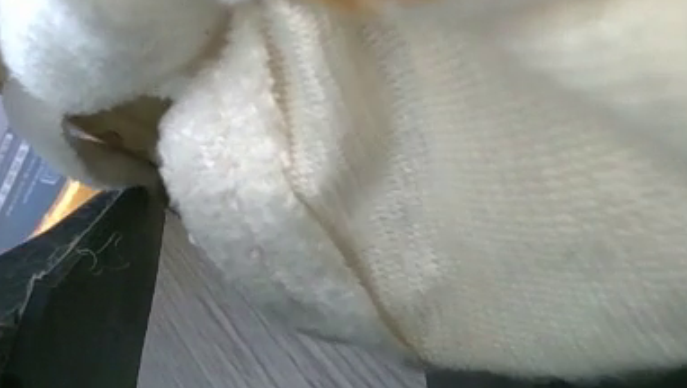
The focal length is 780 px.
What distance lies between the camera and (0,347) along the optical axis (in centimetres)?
7.0

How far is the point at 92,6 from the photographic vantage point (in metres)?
0.063

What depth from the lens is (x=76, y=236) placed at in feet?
0.355

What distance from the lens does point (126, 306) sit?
115 millimetres

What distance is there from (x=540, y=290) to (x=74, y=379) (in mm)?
57

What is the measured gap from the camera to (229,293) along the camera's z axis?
26.9 cm

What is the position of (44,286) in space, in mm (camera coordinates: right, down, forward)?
(-35, 11, 89)

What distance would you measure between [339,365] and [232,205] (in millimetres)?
164

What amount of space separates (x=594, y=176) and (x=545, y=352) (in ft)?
0.050

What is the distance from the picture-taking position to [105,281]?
102mm

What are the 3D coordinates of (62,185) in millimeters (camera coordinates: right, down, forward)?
(-111, -3, 300)

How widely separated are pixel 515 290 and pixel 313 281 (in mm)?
17

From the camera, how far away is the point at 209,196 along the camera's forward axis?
0.223 ft

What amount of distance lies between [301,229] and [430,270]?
1.1 cm

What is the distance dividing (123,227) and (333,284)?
0.187 feet

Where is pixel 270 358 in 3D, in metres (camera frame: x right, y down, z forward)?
(-0.023, 0.050, 0.244)

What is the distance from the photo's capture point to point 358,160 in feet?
0.202

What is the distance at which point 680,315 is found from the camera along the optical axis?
5.1 cm
